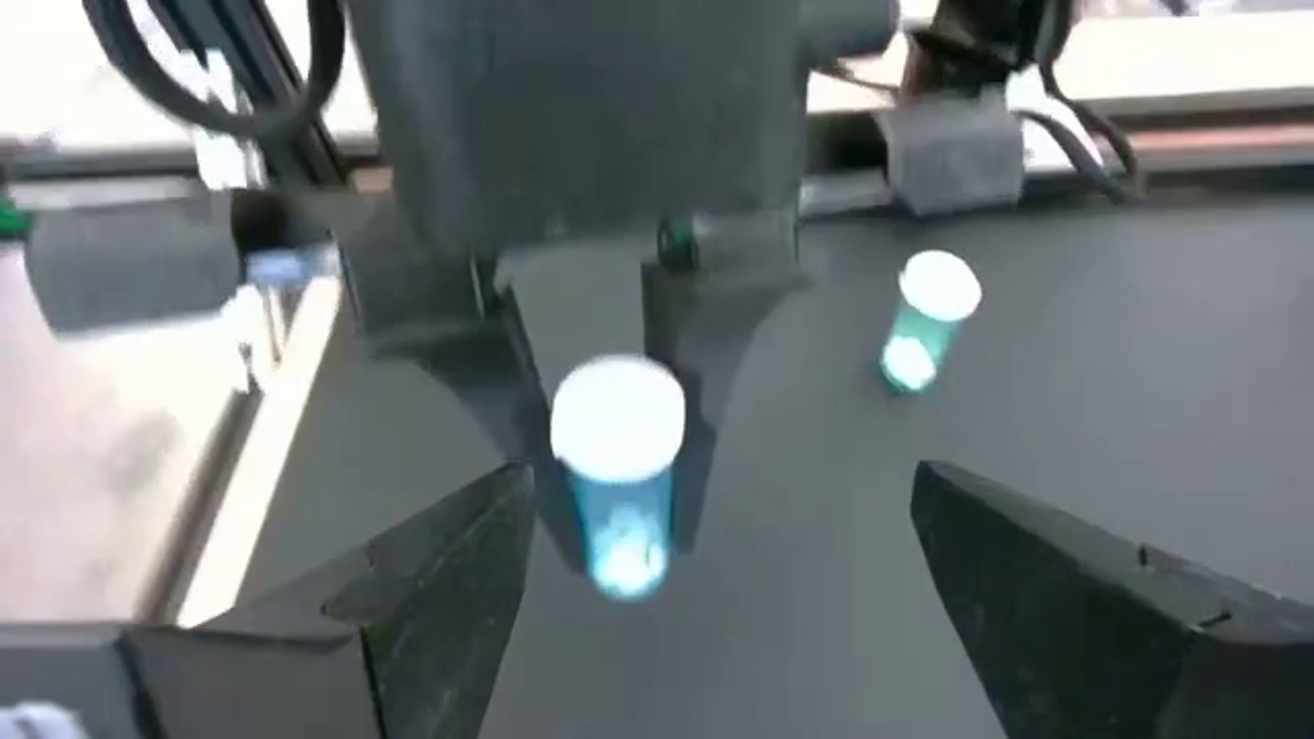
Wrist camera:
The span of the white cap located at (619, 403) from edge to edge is 26 mm.
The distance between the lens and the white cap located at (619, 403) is 128 mm.
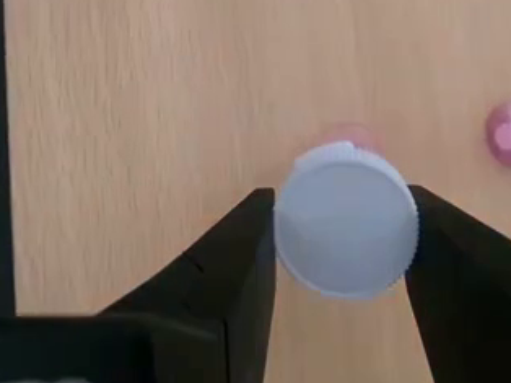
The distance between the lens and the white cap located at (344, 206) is 93 mm.
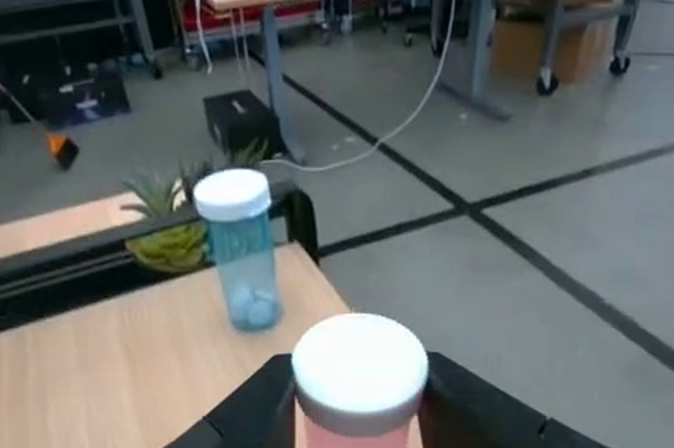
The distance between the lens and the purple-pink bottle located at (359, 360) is 99 mm.
